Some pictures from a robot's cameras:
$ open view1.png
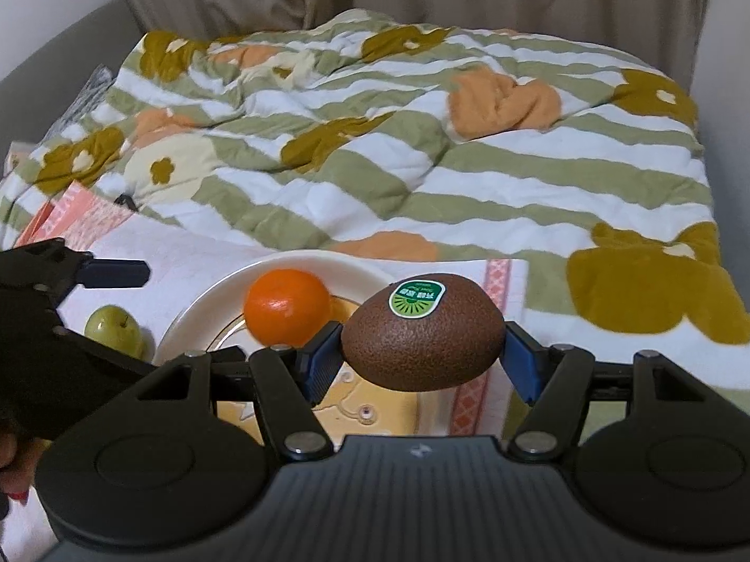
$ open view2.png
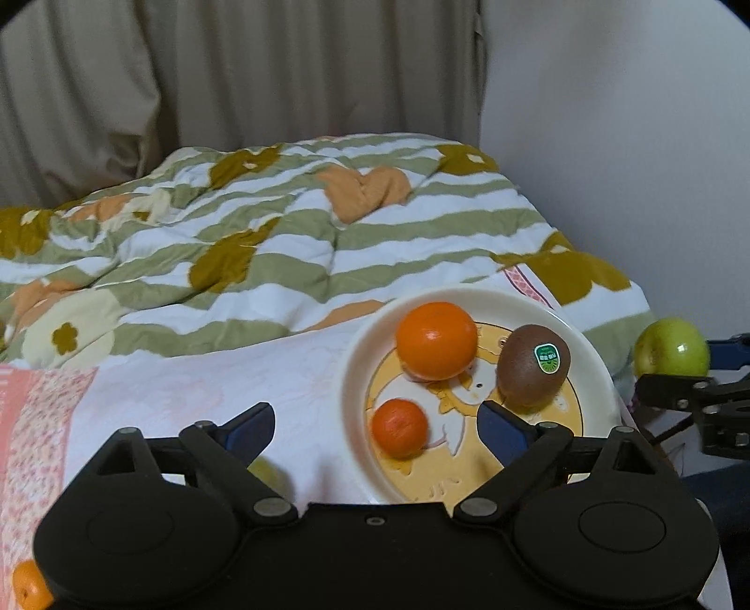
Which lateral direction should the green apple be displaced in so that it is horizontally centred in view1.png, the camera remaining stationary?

right

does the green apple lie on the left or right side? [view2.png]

right

